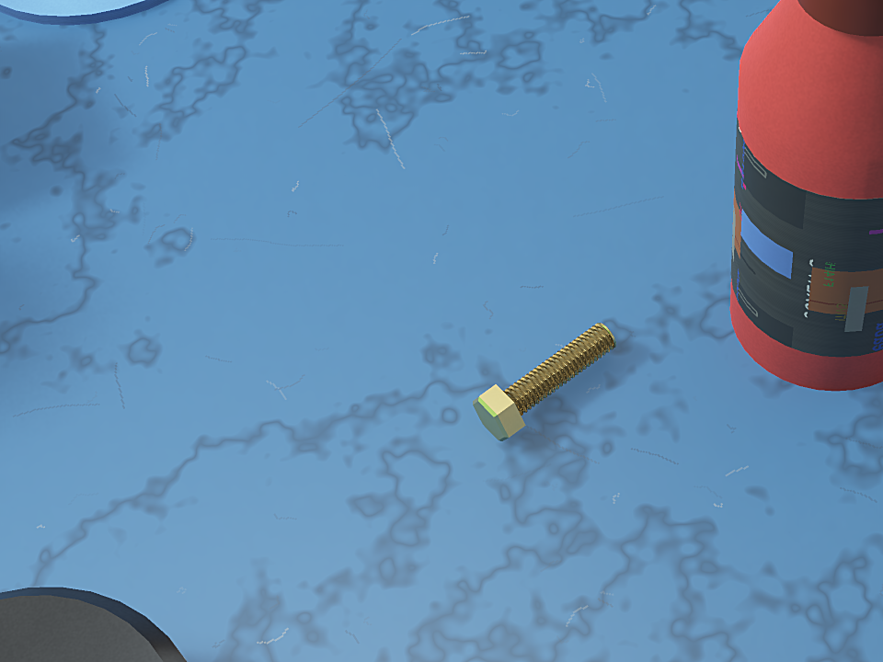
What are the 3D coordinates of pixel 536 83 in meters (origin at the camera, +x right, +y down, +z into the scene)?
(0.028, -0.073, 0.462)

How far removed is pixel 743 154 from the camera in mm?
346

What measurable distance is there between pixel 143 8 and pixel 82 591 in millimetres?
224

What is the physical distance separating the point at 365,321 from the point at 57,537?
0.097m

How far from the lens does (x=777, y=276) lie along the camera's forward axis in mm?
362

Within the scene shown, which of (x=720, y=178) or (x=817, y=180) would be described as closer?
(x=817, y=180)

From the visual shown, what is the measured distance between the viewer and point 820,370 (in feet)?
1.254

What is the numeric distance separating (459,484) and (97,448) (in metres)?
0.096

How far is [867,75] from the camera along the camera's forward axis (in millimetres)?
311

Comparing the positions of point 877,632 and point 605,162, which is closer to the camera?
point 877,632

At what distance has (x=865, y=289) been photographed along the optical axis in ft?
1.163

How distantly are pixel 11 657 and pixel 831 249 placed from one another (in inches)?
7.78

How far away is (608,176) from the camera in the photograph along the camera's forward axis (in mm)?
438

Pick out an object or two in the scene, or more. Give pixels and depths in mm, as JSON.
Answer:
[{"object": "bolt", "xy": [541, 382], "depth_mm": 391}]

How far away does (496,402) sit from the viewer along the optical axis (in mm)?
384

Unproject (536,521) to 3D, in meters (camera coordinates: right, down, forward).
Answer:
(0.023, 0.046, 0.378)

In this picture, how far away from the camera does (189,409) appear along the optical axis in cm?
41.0

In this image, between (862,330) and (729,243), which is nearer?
(862,330)
